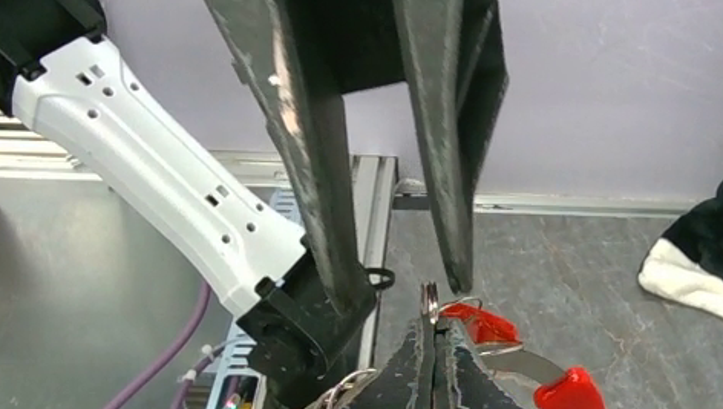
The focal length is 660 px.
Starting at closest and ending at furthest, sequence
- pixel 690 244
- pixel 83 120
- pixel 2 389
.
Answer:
pixel 83 120, pixel 2 389, pixel 690 244

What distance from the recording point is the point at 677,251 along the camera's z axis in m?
0.611

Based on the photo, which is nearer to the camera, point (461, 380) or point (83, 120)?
point (461, 380)

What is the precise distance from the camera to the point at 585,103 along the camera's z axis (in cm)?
69.2

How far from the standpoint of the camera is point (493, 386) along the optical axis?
0.098m

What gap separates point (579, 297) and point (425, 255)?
6.19 inches

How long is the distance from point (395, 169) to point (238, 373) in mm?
307

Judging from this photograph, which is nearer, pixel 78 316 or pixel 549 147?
pixel 78 316

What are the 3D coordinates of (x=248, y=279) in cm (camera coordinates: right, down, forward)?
(-7.0, 4.9, 43.2)

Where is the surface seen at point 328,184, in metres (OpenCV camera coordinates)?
(-0.007, -0.004, 0.147)

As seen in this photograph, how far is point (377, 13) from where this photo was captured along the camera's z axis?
0.184m

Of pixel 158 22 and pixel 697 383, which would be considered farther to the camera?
pixel 158 22

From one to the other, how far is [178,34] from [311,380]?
1.344ft

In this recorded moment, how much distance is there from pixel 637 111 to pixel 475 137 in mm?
580

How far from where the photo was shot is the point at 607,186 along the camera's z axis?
75.2cm

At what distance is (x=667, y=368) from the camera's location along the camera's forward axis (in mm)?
535

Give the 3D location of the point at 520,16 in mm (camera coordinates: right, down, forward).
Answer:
(156, -183, 646)

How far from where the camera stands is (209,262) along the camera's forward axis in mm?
442

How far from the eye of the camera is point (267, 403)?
0.533 metres

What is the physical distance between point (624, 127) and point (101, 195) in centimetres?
57.1

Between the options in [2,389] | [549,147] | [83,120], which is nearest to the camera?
[83,120]

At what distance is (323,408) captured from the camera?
20.02 inches

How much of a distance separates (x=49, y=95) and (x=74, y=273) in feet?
0.970
